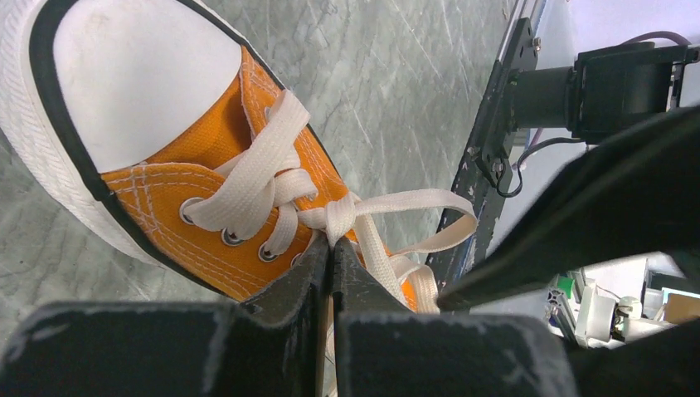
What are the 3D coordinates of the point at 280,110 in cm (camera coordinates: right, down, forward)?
(-2.3, -2.9, 11.8)

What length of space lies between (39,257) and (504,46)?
0.439 m

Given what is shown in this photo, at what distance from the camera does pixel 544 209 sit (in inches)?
4.71

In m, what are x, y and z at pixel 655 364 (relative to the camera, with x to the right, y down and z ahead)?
(0.093, 0.051, 0.108)

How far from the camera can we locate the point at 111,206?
0.331ft

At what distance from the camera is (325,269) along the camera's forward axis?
11.0 centimetres

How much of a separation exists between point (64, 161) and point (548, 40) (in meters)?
0.591

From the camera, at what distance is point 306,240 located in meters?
0.141

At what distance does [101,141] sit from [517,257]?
5.00 inches

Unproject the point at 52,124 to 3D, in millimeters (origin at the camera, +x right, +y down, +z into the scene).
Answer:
(-73, -18, 87)

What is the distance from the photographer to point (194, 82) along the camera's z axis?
0.108 meters

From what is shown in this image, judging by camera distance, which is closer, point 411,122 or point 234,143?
point 234,143

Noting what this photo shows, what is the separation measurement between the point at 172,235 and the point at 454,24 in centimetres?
29.5

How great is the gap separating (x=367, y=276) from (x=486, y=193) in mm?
324

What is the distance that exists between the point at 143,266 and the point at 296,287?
0.286 feet

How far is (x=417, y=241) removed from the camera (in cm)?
30.0

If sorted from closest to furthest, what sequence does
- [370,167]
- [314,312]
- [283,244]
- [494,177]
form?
[314,312], [283,244], [370,167], [494,177]

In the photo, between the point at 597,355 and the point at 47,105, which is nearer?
the point at 47,105

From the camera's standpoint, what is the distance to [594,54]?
33.9 centimetres

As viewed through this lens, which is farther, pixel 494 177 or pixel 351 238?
pixel 494 177

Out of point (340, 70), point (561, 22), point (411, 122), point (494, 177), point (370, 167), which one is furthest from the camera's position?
point (561, 22)

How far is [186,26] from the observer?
10.8cm

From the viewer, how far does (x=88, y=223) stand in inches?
4.30
